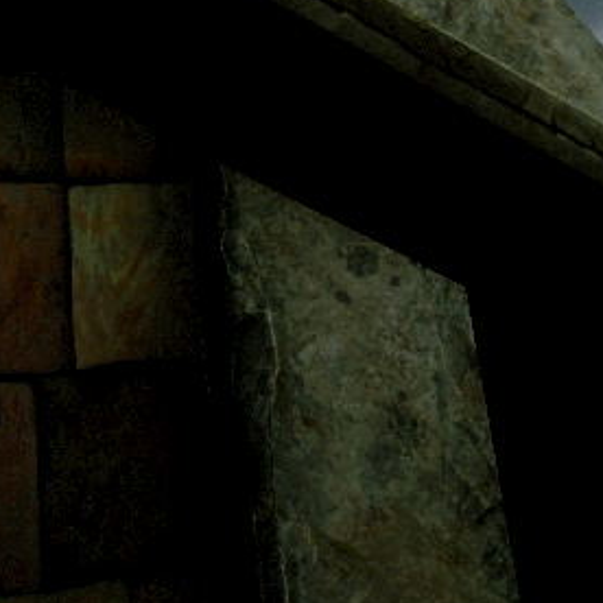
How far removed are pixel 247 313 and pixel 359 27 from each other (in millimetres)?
2384

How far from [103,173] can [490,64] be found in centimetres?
305

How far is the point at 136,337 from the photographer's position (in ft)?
13.9

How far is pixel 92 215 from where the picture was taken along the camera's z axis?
425 centimetres

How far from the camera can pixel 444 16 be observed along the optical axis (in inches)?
173

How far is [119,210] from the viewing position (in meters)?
4.31

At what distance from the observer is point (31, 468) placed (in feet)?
12.9

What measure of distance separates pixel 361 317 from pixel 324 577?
4.50 ft

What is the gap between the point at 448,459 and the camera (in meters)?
3.99

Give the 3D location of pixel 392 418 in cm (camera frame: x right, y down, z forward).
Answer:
(48, 62, 396)

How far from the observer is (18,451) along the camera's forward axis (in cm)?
392

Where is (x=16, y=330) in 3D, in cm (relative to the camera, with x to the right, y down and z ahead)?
(-166, 15, 400)

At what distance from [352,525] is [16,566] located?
1820mm

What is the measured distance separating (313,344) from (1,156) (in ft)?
7.25

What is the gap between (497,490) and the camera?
159 inches

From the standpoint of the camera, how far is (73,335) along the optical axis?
13.5ft

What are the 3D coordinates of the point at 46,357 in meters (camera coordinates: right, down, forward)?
(-1.49, 0.31, 4.04)
